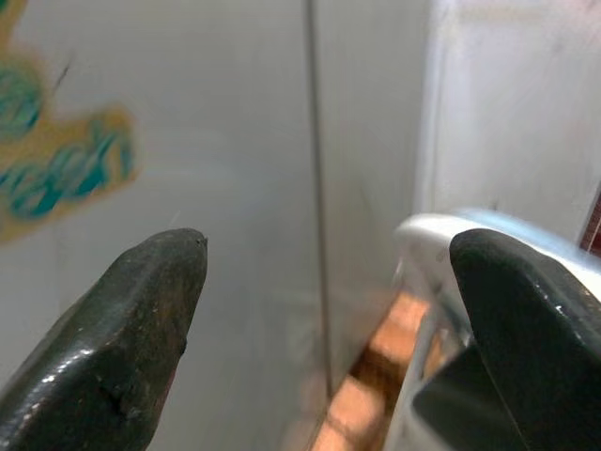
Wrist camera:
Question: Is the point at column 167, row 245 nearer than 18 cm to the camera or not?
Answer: Yes

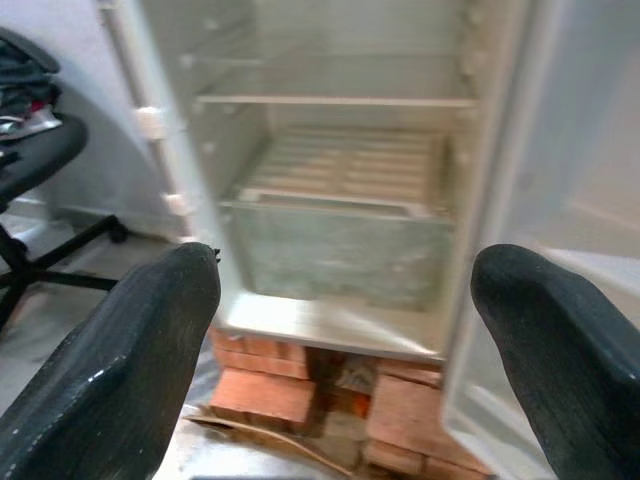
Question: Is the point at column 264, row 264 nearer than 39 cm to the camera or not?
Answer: No

